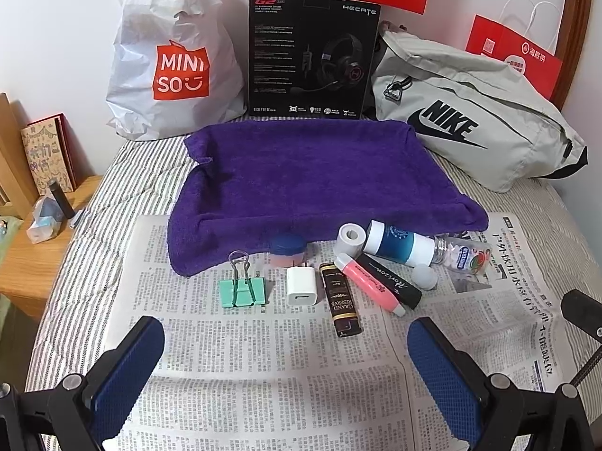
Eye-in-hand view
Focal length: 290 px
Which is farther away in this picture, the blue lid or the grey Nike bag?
The grey Nike bag lies farther out.
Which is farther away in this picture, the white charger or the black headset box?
The black headset box lies farther out.
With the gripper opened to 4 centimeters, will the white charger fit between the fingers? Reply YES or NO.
YES.
